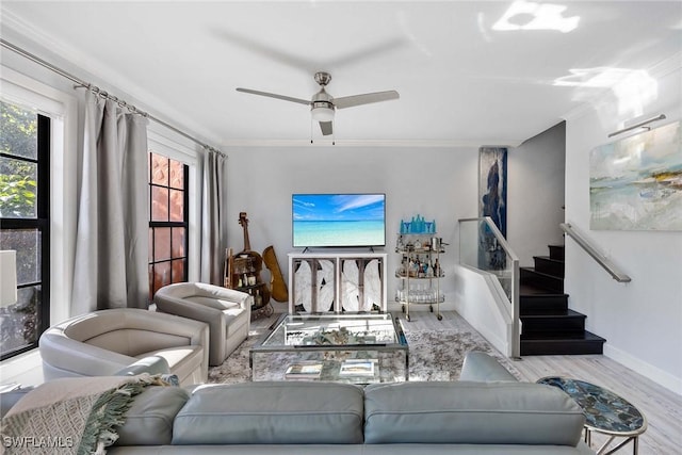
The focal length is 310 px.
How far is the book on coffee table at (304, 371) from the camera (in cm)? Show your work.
Edge pixels: (285, 370), (321, 370)
True size ≈ 26.1 cm
Size in the image = 321 − 285 = 36 px
Depth = focal length × true size ÷ size in the image = 310 × 26.1 ÷ 36 = 224.8 cm
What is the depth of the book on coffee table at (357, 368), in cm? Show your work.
Edge pixels: (340, 368), (375, 368)
True size ≈ 26.1 cm
Size in the image = 375 − 340 = 35 px
Depth = focal length × true size ÷ size in the image = 310 × 26.1 ÷ 35 = 231.2 cm
